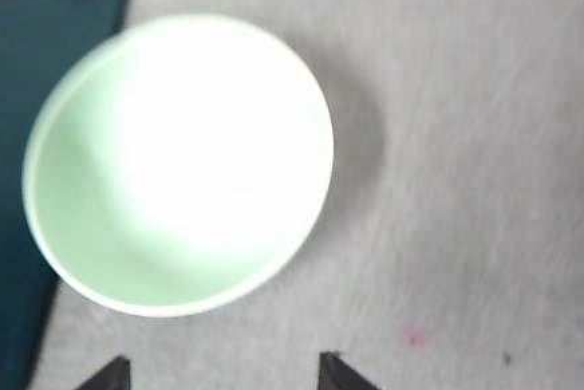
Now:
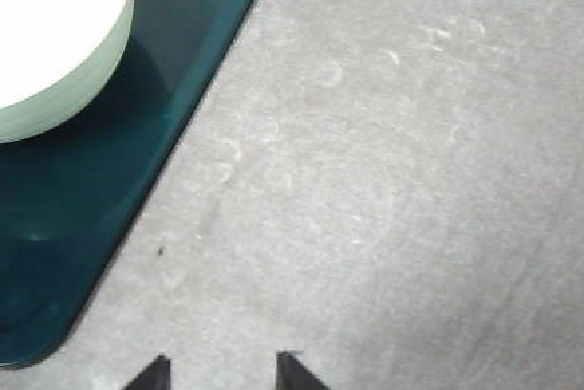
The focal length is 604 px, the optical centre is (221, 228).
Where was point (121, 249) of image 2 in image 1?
[54, 300]
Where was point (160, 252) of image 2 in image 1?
hidden
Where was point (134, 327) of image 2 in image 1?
[79, 361]
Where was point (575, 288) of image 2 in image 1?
[423, 223]
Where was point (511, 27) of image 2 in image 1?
[330, 4]
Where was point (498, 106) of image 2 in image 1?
[333, 80]
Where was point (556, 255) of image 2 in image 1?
[403, 198]
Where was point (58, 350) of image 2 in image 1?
out of view
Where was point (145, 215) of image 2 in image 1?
hidden
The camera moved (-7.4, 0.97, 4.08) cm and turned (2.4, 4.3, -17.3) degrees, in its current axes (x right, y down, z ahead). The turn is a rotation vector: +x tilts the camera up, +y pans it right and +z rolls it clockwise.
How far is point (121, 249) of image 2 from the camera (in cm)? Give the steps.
Match in image 1: (54, 300)
Lens distortion: small
Corrected for the turn = (54, 300) rotated by (-2.4, -4.3, 17.3) degrees = (-14, 266)
Parallax in x = -14 − 121 = -135 px
Pixels from centre = -14 − 221 = -235 px
Depth = (focal length × move right − pixels from centre × move ahead) / parallax = (604 × (-7.4) − (-235) × 4.08) / (-135) = (-4469.6 − (-958.8)) / (-135) = -3510.8 / (-135) = 26.0 cm
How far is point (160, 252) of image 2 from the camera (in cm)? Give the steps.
Match in image 1: hidden, so can't triangulate
Depth ≈ 26.1 cm
